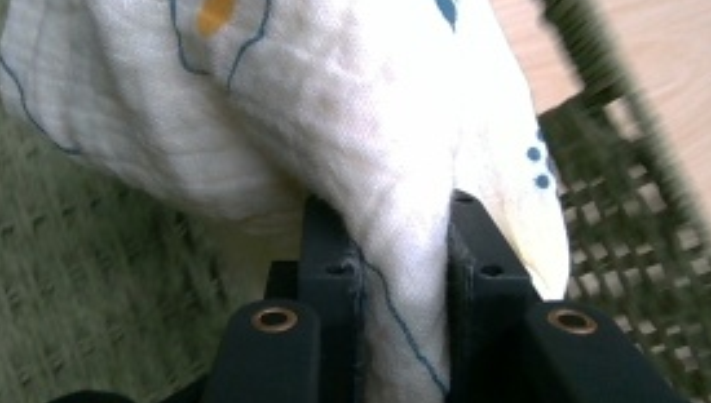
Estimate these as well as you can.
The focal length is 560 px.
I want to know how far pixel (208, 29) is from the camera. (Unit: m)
0.08 metres
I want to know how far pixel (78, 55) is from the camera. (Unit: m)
0.10 metres
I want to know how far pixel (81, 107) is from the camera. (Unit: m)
0.10 metres
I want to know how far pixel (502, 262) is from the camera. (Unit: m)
0.08 metres
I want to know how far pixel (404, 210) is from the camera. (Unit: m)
0.08 metres
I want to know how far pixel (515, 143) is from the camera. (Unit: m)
0.12 metres
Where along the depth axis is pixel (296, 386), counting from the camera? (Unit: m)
0.06 metres
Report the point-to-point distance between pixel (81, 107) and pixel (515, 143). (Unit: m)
0.09 metres
